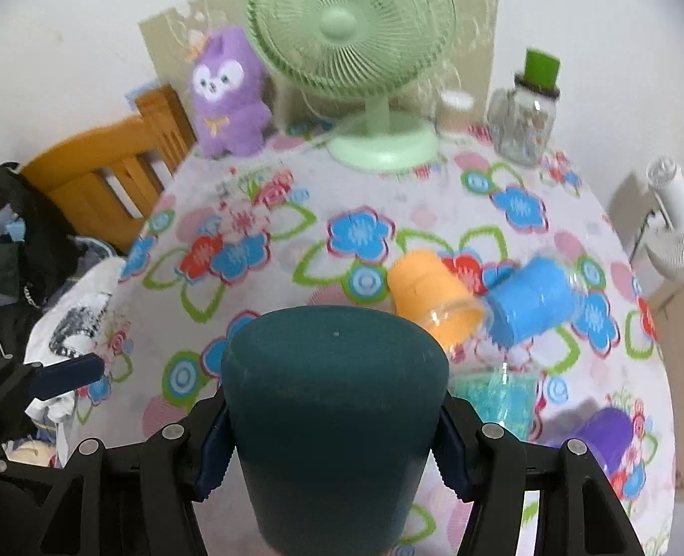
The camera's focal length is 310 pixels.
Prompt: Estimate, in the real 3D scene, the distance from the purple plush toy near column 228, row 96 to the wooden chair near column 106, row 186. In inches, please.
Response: 19.1 inches

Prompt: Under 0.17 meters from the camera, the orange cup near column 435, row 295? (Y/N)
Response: N

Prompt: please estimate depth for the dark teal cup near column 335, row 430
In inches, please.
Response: 2.5 inches

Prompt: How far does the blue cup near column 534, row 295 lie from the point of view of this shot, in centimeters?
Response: 21.5 centimeters

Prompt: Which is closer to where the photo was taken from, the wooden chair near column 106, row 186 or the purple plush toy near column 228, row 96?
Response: The purple plush toy

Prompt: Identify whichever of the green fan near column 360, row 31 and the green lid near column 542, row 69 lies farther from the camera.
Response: The green lid

